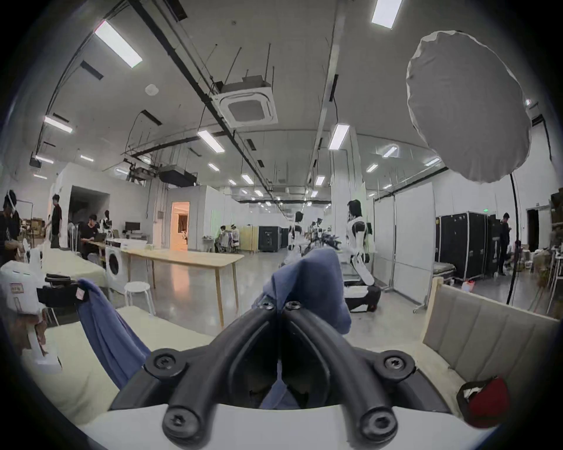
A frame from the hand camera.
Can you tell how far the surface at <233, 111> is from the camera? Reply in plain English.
It's about 2.49 m away.
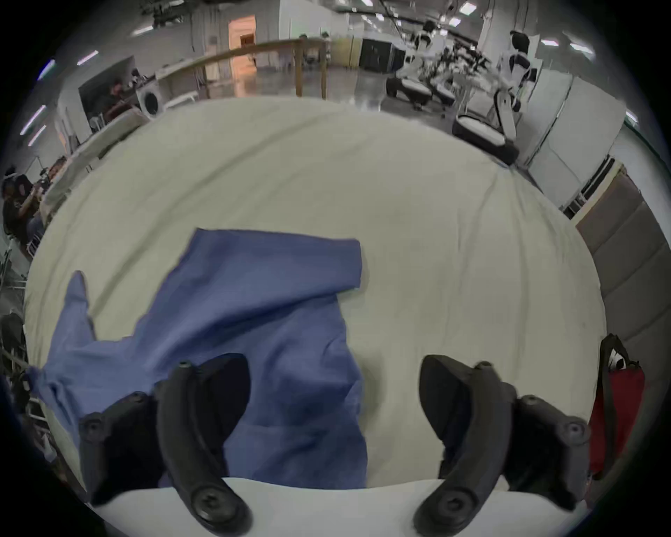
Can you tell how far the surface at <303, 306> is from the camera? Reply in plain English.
It's about 0.15 m away.
